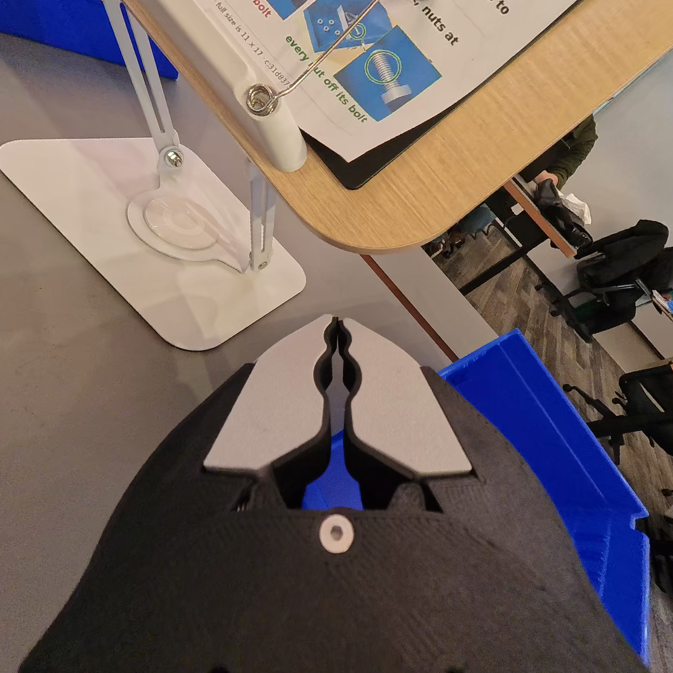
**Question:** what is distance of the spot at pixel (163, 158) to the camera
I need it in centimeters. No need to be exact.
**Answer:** 27 cm

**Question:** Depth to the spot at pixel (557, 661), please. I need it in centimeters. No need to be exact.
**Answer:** 4 cm

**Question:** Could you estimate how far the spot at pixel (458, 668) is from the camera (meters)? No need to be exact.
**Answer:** 0.04 m

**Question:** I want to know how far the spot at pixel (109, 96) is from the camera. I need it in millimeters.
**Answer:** 303 mm

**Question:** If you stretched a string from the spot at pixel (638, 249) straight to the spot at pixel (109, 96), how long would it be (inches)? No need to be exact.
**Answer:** 162 in

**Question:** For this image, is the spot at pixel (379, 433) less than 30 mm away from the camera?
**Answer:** no

